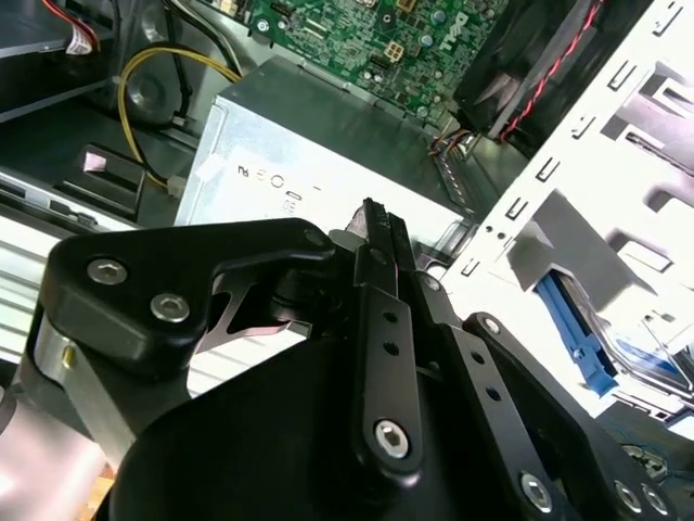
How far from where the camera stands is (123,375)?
0.073 m

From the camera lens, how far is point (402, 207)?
0.218m

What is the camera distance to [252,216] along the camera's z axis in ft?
0.733

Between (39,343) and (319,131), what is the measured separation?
16.6 centimetres

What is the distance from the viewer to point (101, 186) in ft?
0.720

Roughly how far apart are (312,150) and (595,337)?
0.791 ft

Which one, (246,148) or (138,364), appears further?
(246,148)

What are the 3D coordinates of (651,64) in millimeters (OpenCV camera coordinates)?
(118, -75, 165)

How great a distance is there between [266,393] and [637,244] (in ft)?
1.357

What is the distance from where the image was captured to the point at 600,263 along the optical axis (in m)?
0.287

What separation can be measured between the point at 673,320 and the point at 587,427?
46.2 centimetres

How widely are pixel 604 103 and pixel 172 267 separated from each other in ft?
0.581

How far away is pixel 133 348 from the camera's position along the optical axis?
7.0 cm

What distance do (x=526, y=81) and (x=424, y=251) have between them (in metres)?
0.090

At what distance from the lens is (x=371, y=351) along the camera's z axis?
8.2 centimetres

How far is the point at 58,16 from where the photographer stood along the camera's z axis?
262mm

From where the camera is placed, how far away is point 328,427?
7.3cm

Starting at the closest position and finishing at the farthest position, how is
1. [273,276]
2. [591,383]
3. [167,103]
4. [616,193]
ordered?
[273,276] < [591,383] < [167,103] < [616,193]

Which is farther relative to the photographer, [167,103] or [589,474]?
[167,103]

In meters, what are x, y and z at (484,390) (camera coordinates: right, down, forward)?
(0.027, 0.026, 0.085)

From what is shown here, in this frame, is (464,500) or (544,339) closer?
(464,500)

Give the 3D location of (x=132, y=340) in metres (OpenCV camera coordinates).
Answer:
(-0.035, 0.014, 0.070)

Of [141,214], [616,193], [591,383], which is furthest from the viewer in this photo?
[616,193]
